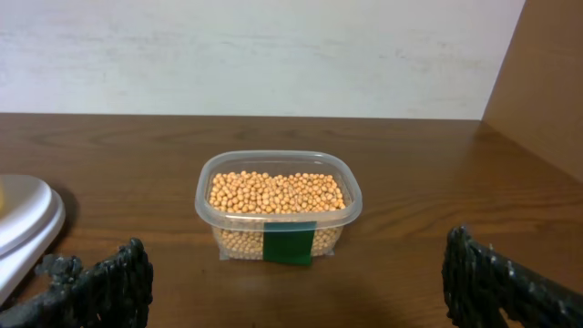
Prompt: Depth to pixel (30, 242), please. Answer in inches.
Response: 10.7 in or so.

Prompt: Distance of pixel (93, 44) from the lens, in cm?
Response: 50.9 cm.

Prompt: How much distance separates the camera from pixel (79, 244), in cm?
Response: Around 30.4 cm.

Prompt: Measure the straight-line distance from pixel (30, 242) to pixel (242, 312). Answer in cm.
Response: My estimate is 20.9 cm.

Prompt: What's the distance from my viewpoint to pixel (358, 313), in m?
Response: About 0.262 m from the camera.

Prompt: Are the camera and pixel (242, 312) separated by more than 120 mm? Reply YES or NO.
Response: YES

